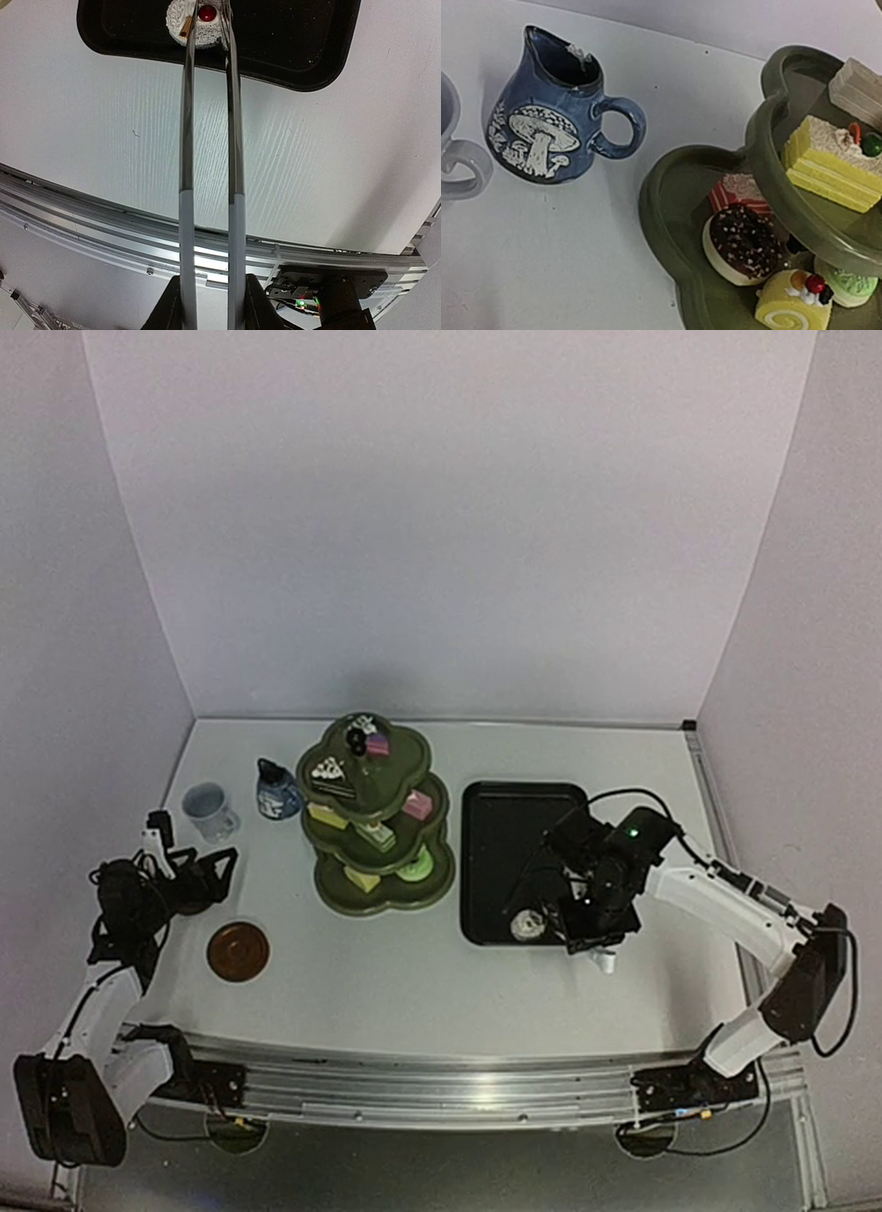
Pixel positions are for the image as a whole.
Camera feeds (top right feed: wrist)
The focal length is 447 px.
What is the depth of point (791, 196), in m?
0.231
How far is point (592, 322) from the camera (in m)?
0.278
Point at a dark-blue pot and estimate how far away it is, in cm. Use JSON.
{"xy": [550, 117], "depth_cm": 30.7}
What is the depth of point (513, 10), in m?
0.481
